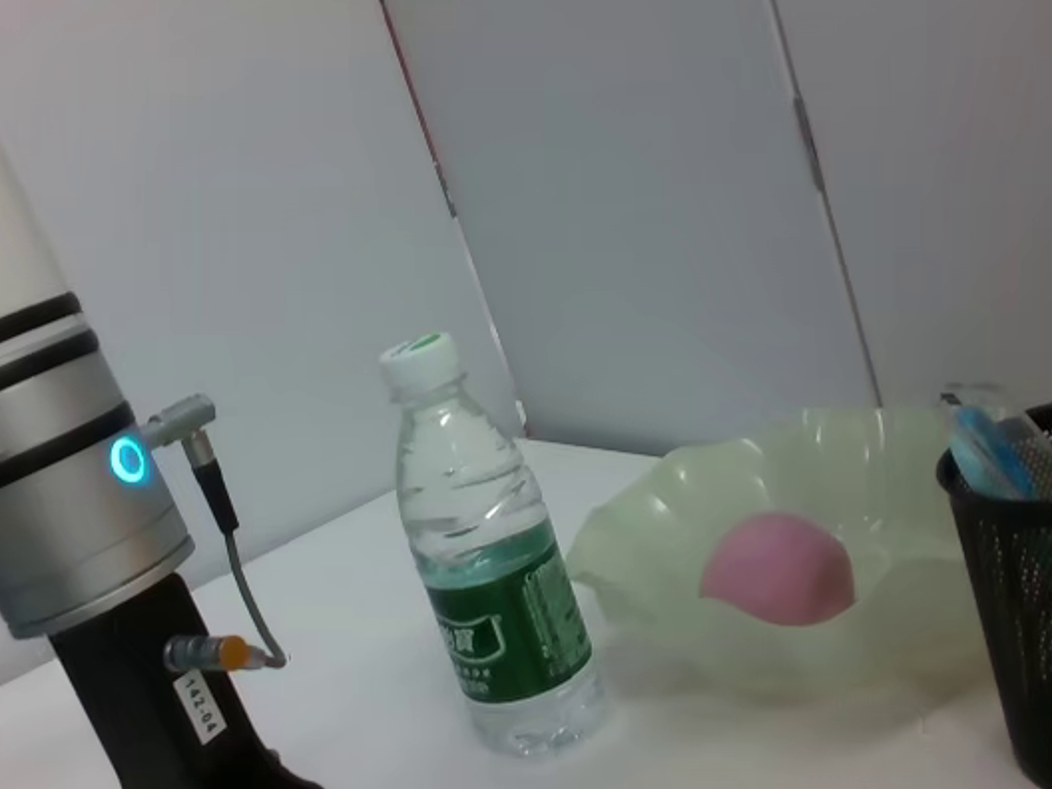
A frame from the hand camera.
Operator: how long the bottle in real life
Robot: roughly 17.9 cm
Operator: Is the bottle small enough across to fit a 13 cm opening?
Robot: yes
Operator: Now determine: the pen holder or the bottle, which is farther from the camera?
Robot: the bottle
